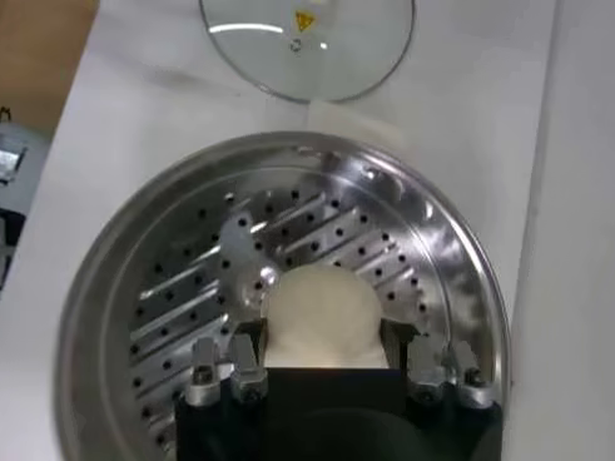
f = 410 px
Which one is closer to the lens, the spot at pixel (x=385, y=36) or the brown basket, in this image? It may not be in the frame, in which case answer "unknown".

unknown

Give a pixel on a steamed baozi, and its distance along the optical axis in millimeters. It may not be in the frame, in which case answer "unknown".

(x=322, y=320), 216mm

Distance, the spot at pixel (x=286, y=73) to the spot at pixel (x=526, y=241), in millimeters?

384mm.

